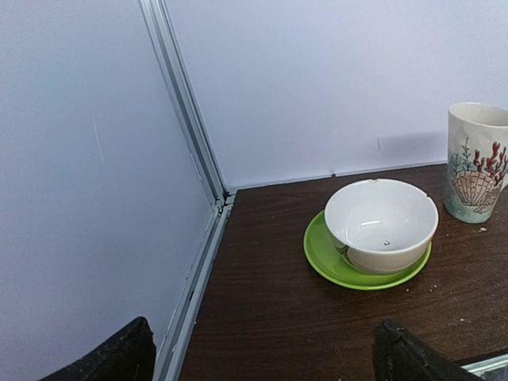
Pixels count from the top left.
- Which way must the shell-printed mug move to reach the green saucer near <323, 257>, left or right?
- Left.
- On which side of the white bowl near <382, 220> do the gripper's jaws appear in the photo, left or right?
- Left.
